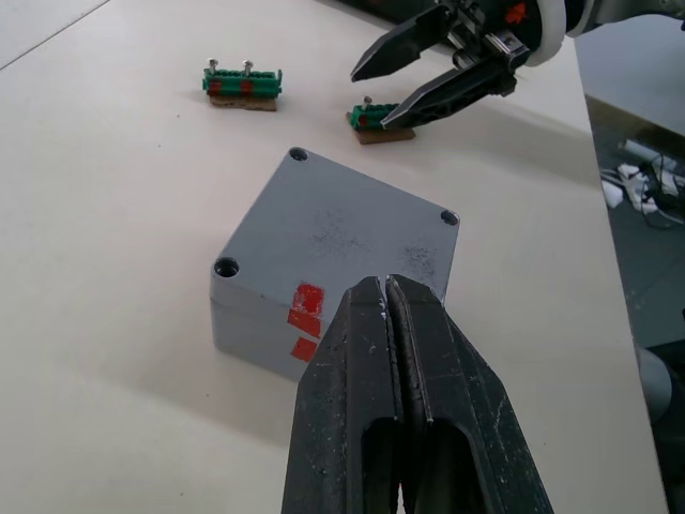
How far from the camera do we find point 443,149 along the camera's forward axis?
11.46 inches

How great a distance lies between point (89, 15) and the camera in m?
0.292

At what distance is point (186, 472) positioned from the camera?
14.5 centimetres

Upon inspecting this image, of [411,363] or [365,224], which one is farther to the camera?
[365,224]

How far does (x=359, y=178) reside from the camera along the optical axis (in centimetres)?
17.6

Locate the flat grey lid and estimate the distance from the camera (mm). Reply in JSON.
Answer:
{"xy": [352, 230], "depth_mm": 157}

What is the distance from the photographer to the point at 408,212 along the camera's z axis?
0.171m

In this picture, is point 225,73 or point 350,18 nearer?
point 225,73

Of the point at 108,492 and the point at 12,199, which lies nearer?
the point at 108,492

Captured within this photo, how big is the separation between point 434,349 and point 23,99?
0.905 ft

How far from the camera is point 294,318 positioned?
0.137 meters

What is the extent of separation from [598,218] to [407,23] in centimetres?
18.9

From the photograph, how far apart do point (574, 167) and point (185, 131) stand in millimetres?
286

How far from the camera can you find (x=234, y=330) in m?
0.156

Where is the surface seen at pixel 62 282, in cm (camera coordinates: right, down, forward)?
(-11.9, 1.1, 17.6)

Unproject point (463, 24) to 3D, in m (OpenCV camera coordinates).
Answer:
(0.071, -0.138, 0.249)

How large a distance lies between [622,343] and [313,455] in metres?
0.244

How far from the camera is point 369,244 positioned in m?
0.155
